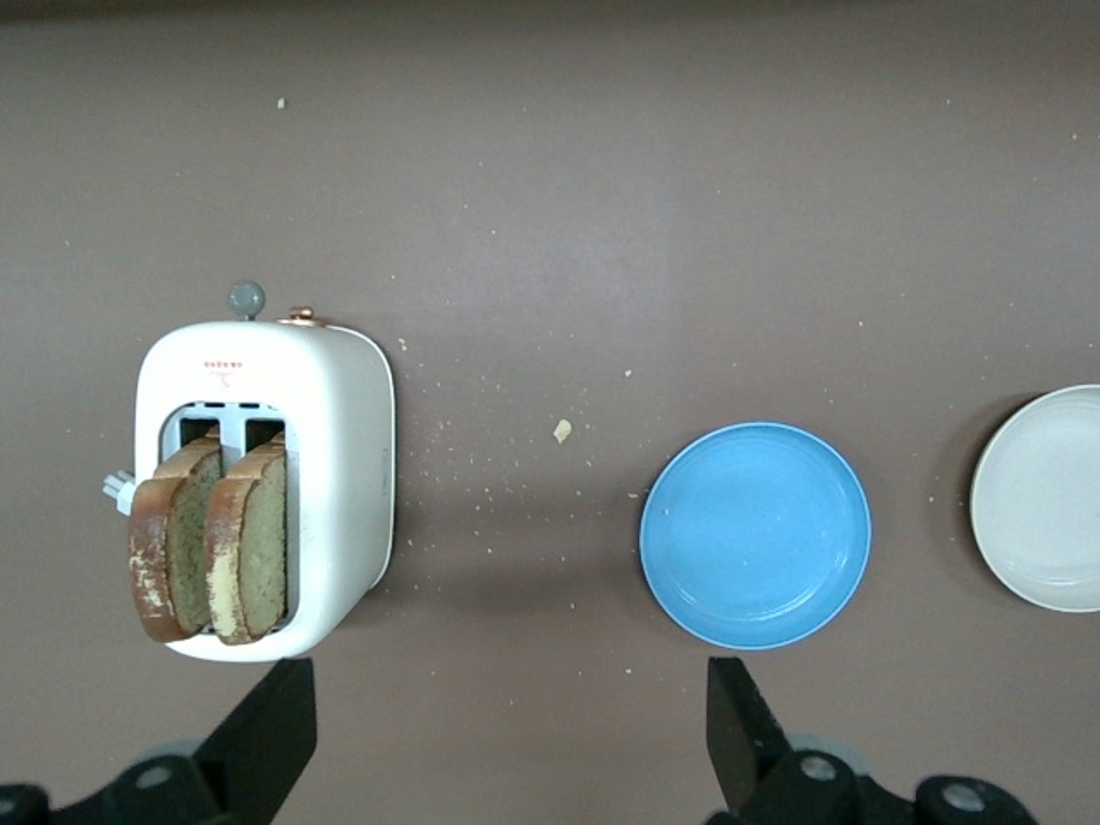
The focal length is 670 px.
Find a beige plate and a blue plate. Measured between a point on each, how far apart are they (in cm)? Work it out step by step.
Beige plate: pixel (1044, 499), depth ~ 57.6 cm
Blue plate: pixel (755, 535), depth ~ 58.2 cm
Difference in the image plane ~ 25.4 cm
Depth difference = 58.2 - 57.6 = 0.6 cm
Distance = sqrt(difference in the image plane**2 + depth difference**2) = sqrt(25.4**2 + 0.6**2) = 25.4 cm
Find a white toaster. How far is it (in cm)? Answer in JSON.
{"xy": [344, 447], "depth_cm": 43.8}
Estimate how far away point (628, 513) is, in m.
0.585
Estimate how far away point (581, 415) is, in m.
0.577
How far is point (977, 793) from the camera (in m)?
0.094
